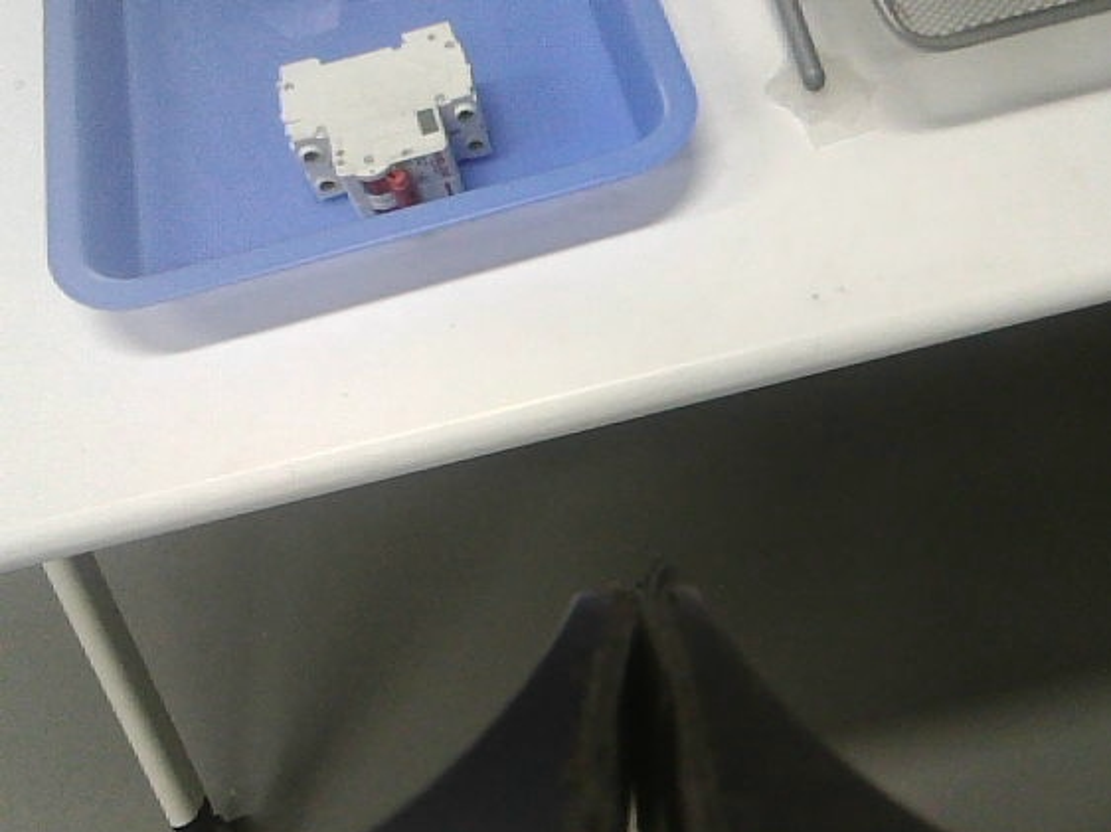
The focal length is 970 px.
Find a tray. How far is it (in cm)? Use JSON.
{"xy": [653, 139], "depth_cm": 37.9}
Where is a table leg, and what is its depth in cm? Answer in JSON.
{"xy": [125, 714], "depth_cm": 92.2}
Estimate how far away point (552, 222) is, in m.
0.40
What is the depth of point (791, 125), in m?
0.42
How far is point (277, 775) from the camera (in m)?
1.10
